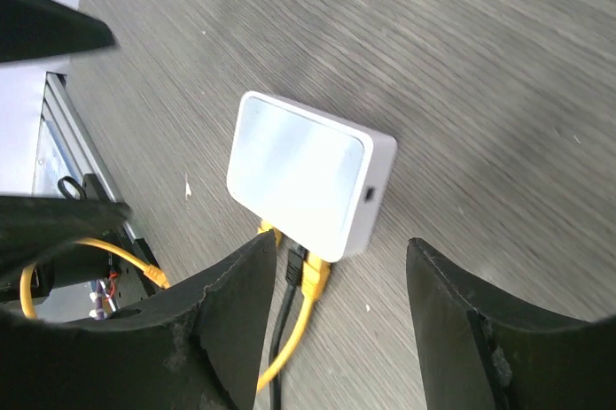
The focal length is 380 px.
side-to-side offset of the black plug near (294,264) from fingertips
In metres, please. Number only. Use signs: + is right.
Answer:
-0.027
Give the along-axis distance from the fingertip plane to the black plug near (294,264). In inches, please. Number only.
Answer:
1.3
